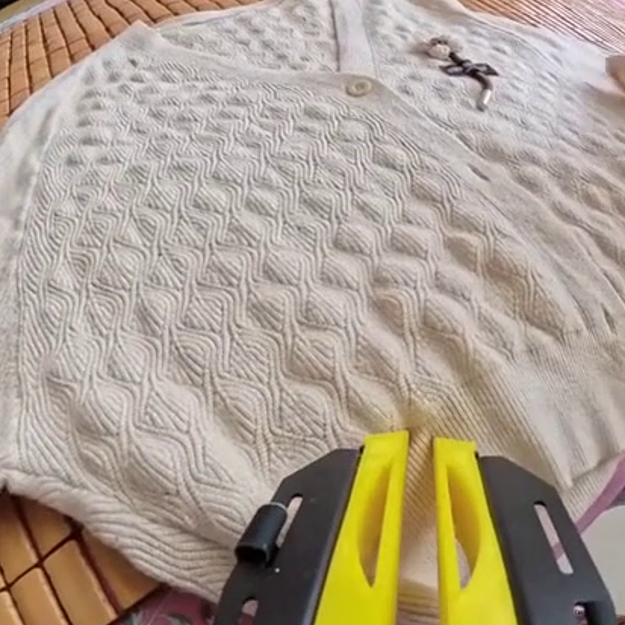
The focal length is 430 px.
Which object has the greater depth, the spot at (139, 559) or the spot at (324, 176)?
Farther: the spot at (324, 176)

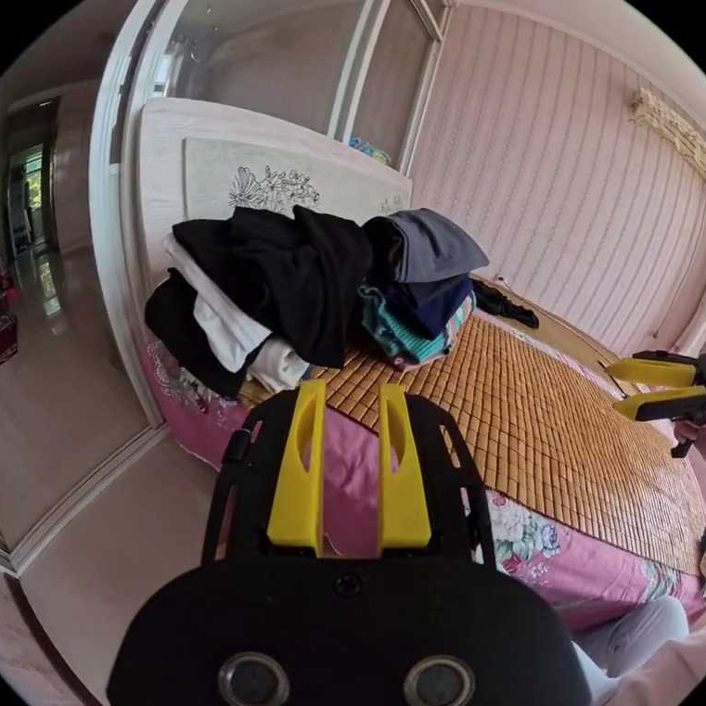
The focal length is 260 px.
Which object has the greater depth, the spot at (383, 360) or the spot at (525, 242)?
Farther: the spot at (525, 242)

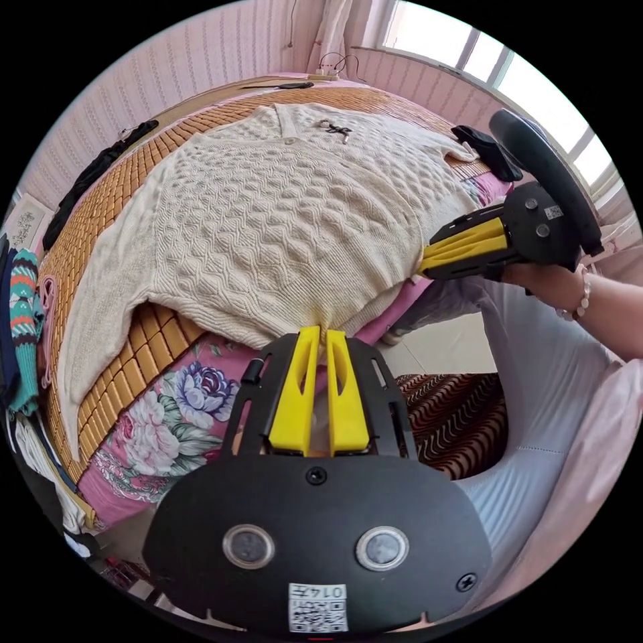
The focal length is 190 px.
Which object has the greater depth, the spot at (422, 365) or the spot at (350, 206)?
Farther: the spot at (422, 365)

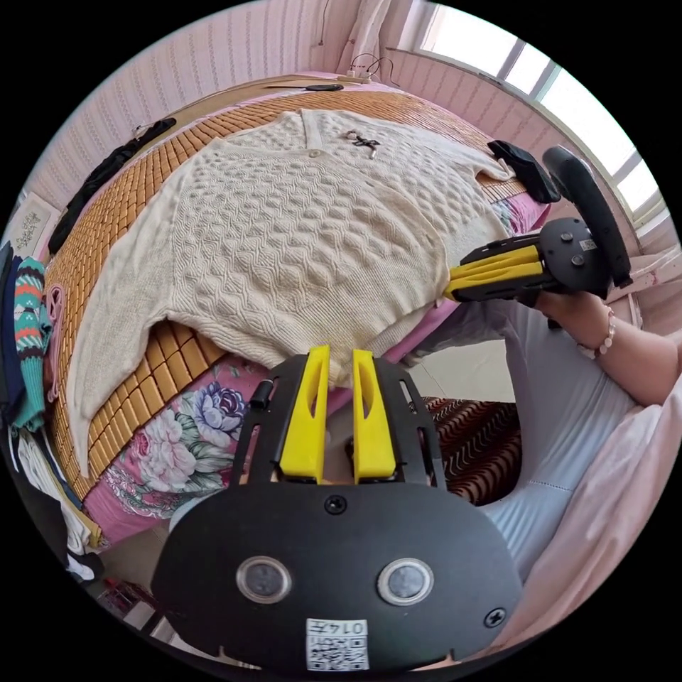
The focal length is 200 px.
Which object has the greater depth, the spot at (298, 366) or the spot at (271, 213)?
Farther: the spot at (271, 213)

